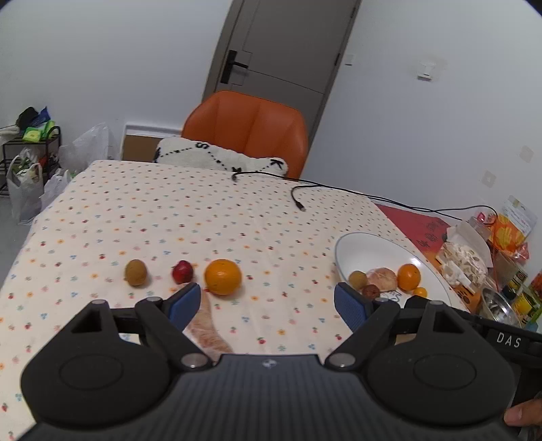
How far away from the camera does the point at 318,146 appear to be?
1.817 m

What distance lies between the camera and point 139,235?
0.295 m

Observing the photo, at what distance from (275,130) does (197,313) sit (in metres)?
0.847

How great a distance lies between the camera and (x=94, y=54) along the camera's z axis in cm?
103.4

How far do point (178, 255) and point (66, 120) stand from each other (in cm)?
175.2

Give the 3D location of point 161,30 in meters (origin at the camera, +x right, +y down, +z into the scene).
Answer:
(-0.686, -1.238, 1.120)

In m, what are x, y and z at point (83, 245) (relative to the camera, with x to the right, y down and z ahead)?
(-0.224, 0.022, 0.244)

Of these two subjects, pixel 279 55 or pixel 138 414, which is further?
pixel 279 55

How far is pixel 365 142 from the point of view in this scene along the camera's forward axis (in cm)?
136.4

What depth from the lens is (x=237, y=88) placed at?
1508 mm

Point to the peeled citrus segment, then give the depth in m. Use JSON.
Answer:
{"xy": [207, 327], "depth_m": 0.205}

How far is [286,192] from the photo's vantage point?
1.814ft

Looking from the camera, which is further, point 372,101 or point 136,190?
point 372,101

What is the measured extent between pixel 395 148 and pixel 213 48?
1.269 meters

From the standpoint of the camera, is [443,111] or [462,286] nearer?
[462,286]

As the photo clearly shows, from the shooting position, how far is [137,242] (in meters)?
0.285

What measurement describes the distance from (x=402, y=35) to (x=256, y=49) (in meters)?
0.947

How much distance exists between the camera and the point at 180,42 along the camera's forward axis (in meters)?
1.216
